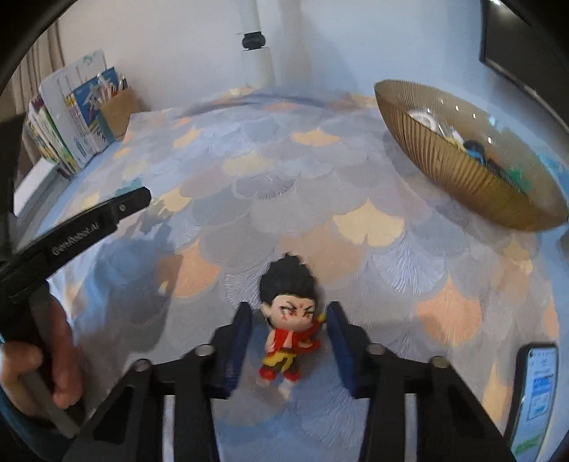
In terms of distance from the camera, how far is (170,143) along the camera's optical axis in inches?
11.06

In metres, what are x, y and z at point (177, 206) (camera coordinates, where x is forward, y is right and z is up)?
(0.193, -0.107, 0.042)

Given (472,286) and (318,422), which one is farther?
(472,286)

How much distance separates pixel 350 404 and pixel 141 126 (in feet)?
1.86

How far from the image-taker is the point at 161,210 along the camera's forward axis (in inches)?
7.62

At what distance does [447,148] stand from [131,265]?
261 mm

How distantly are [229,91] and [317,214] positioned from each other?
281 mm

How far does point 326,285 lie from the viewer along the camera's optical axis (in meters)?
0.14

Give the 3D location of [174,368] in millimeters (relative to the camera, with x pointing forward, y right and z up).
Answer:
(66, -42, -45)

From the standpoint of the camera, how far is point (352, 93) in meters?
0.27

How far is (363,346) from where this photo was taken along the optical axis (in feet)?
0.26

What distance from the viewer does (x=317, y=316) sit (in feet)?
0.40

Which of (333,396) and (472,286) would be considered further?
(472,286)

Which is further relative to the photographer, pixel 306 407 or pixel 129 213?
pixel 129 213

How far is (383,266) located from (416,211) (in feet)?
0.22

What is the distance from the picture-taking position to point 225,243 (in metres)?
0.16

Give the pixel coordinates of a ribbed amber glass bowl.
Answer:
(445, 156)

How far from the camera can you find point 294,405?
9.7 centimetres

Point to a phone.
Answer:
[537,395]
